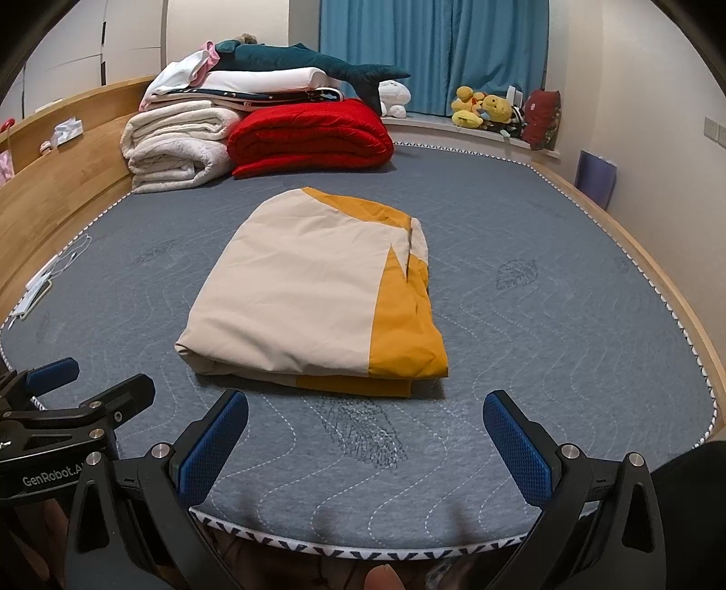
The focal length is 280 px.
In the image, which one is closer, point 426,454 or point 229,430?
point 229,430

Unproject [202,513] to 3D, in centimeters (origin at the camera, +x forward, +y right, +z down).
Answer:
(18.0, -15.6, 19.9)

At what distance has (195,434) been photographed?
3.14 inches

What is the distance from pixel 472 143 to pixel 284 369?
145.1 cm

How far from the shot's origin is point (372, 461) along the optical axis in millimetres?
242

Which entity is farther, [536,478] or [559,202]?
[559,202]

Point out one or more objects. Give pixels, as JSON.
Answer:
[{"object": "teal shark plush", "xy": [308, 64]}]

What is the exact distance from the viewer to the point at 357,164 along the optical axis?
868 millimetres

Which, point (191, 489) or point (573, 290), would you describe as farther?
point (573, 290)

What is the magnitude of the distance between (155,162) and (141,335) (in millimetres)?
926

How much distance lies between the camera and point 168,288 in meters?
0.426

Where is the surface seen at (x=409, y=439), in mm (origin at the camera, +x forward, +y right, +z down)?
(259, 47, 134)

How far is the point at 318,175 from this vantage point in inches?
34.01

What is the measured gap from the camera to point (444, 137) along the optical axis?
46.90 inches

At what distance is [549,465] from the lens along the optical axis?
0.202 feet

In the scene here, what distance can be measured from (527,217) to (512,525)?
77.1 cm

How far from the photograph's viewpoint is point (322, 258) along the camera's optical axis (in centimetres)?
36.6

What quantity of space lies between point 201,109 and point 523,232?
117.1 centimetres
